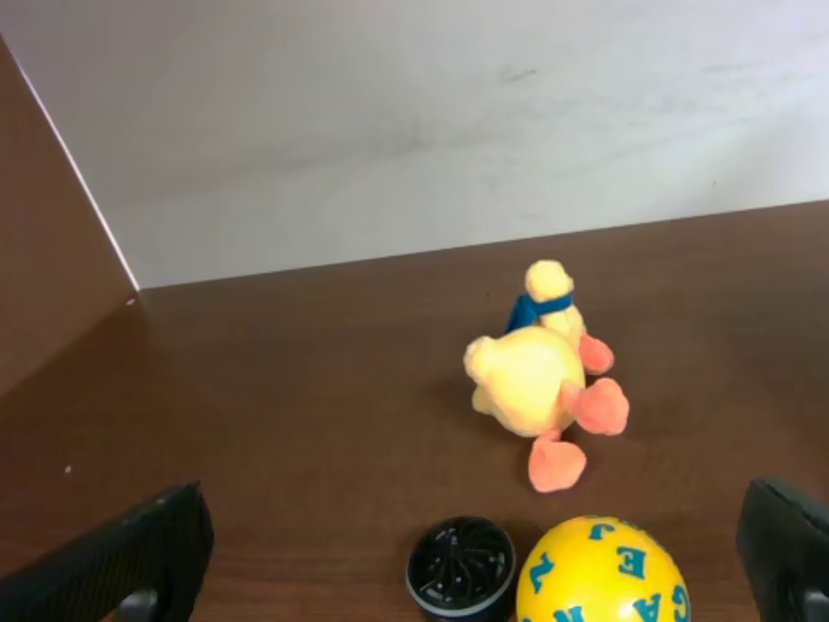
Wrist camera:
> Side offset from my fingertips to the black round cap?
0.7 centimetres left.
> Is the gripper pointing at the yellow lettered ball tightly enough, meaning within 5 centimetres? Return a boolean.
False
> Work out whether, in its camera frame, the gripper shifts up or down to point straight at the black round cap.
Down.
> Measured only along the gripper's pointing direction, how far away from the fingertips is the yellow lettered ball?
About 7.3 centimetres.
